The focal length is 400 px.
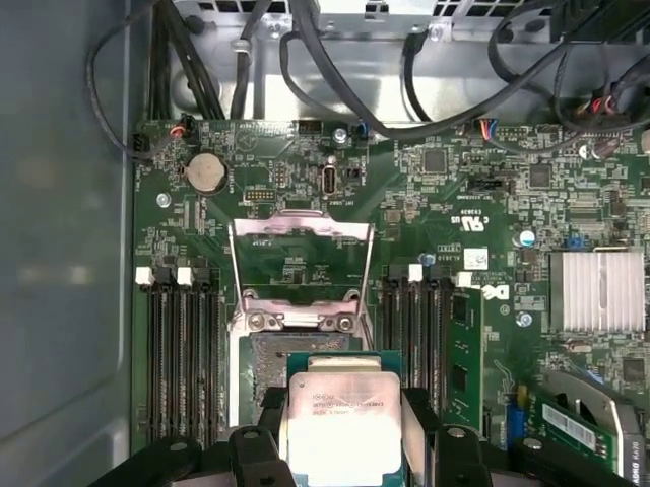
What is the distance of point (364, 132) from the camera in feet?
0.657

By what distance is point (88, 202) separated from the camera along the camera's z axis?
0.177 metres

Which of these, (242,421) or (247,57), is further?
(247,57)

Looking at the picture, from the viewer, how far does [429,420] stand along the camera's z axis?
0.124 metres

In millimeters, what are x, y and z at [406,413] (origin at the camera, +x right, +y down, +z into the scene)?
(30, 59, 143)

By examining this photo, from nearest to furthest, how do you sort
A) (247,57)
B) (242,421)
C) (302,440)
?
(302,440) < (242,421) < (247,57)

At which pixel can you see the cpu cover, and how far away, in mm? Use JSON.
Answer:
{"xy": [301, 215], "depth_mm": 215}

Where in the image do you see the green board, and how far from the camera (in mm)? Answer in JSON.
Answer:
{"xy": [476, 194], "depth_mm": 218}

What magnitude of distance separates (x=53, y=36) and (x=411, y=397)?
0.190 meters

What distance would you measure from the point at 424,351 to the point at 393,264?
0.159ft

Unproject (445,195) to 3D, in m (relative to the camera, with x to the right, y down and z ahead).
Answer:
(0.067, -0.029, 0.218)

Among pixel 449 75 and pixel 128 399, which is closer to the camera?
pixel 128 399

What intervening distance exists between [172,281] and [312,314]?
2.86 inches

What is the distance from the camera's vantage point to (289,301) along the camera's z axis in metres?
0.215

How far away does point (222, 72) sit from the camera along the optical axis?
235mm

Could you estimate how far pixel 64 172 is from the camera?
159 millimetres

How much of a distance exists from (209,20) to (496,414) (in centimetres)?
27.2

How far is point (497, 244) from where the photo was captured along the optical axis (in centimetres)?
21.8

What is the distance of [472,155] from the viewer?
8.62 inches
